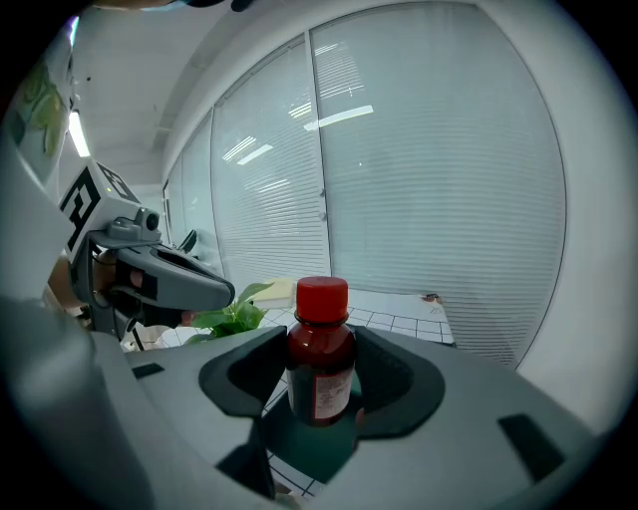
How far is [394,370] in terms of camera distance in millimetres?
57

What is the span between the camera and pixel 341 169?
1.857ft

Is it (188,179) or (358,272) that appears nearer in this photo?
(358,272)

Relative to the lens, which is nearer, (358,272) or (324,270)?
(358,272)

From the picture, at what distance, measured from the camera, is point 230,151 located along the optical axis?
2.926ft

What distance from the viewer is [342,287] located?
0.092 meters

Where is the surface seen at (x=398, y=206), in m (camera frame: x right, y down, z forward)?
(0.283, -0.166, 0.495)

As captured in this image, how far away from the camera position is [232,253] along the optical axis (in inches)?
43.22

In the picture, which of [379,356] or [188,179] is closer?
[379,356]

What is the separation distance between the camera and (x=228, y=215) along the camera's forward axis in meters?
1.029

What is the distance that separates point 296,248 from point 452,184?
27.70 inches

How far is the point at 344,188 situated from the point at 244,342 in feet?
2.002

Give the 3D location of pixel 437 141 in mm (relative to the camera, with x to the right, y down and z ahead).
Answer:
(406, -385, 370)

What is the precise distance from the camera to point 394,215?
20.03 inches

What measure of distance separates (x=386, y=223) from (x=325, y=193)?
11.02 inches

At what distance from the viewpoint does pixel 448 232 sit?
421 mm

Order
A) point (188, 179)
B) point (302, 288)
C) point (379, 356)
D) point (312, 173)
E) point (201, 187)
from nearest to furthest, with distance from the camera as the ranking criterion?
point (379, 356), point (302, 288), point (312, 173), point (201, 187), point (188, 179)

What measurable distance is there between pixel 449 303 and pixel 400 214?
0.384 metres

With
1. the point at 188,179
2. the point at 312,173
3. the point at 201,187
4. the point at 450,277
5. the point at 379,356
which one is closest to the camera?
the point at 379,356

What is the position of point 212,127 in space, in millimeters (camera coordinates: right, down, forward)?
(-1006, -1177, 989)

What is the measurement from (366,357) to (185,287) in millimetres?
136

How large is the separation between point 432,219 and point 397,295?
299mm

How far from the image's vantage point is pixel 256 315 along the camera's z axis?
28.7 cm
